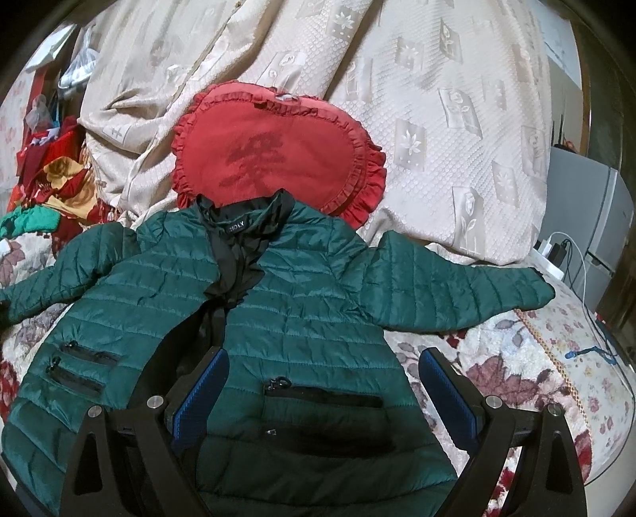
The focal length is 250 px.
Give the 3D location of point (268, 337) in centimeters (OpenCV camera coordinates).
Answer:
(-5.5, 5.8, 25.3)

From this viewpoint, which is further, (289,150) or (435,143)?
(435,143)

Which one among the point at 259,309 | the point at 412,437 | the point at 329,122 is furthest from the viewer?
the point at 329,122

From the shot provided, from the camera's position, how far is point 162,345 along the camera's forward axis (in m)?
0.20

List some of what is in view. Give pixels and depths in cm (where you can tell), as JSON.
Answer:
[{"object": "floral blanket", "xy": [517, 369], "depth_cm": 25.8}, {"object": "grey cabinet", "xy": [588, 223]}, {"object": "red heart-shaped frilled cushion", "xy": [278, 155], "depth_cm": 38.5}, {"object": "beige patterned cover", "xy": [398, 99], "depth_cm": 47.3}, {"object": "dark green quilted jacket", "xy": [302, 310], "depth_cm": 33.5}]

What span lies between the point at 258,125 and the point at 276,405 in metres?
0.42

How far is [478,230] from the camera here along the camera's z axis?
0.47 metres

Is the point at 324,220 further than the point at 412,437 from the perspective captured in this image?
Yes

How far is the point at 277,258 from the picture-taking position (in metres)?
0.40

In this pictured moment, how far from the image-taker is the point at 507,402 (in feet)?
0.78

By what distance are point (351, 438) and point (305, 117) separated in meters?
0.46

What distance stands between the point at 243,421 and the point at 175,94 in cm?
70.5

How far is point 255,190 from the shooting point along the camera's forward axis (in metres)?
0.40

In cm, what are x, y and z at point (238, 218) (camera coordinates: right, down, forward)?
(-14.4, -11.2, 40.8)

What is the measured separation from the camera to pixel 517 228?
49.4 centimetres

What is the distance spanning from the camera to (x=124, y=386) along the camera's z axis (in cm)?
14.9

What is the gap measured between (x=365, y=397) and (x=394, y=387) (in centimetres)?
3.7

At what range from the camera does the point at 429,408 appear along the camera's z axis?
233 millimetres
